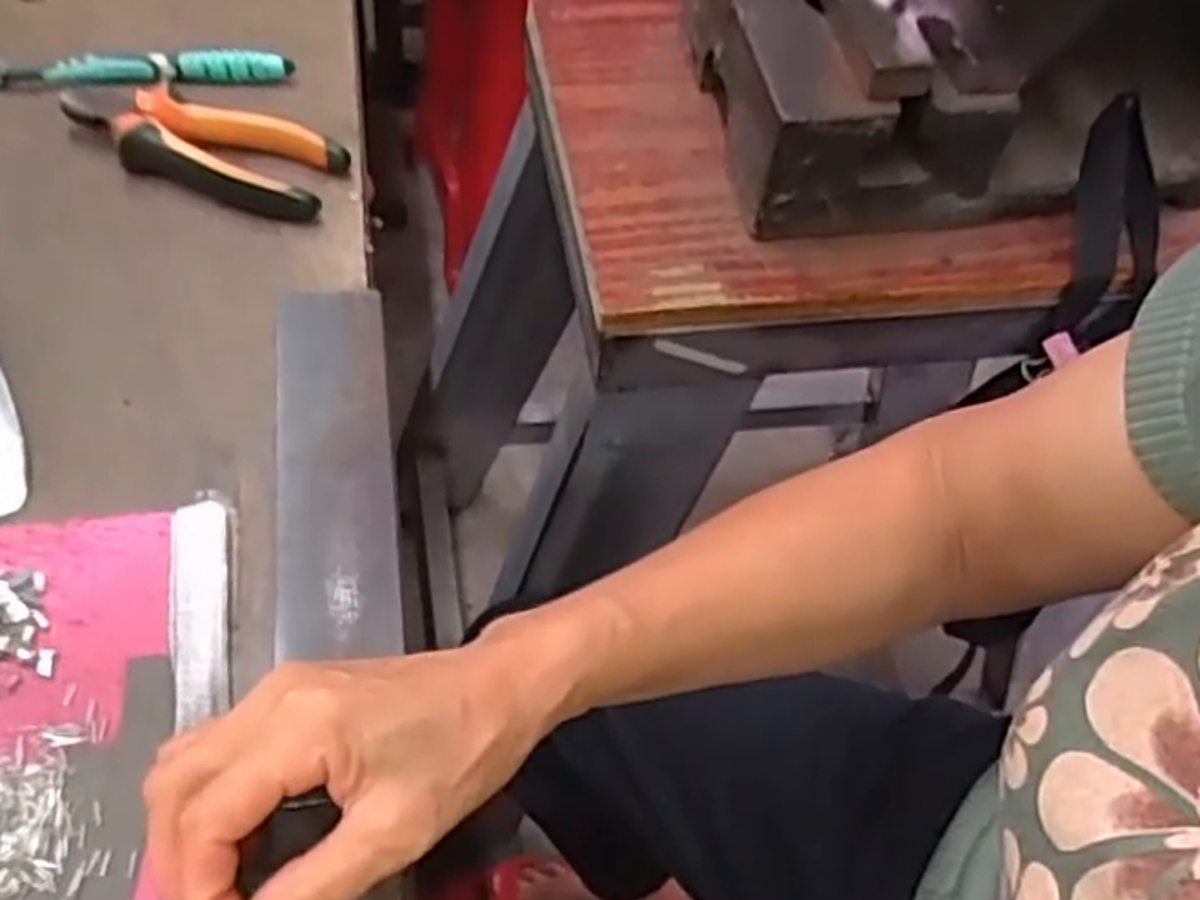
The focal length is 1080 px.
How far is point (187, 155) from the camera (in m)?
0.55
